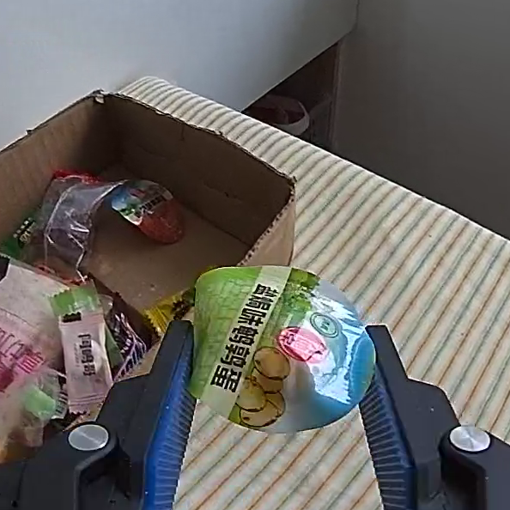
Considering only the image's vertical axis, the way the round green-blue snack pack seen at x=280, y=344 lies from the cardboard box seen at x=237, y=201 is down.
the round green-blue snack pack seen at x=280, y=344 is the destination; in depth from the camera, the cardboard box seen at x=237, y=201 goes closer
